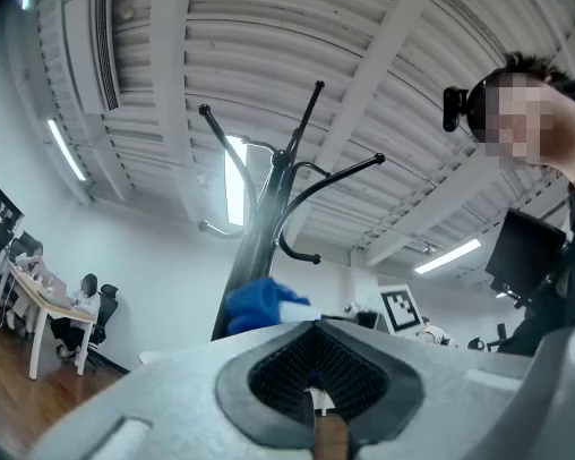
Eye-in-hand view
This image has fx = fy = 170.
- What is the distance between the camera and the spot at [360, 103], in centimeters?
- About 115.6 cm.
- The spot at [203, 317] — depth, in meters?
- About 2.464 m.
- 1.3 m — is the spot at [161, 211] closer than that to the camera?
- No.
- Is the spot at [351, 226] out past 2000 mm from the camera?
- Yes.
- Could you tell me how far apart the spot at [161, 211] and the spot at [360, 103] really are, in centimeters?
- About 369.3 cm.
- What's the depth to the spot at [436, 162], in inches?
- About 60.4 in.
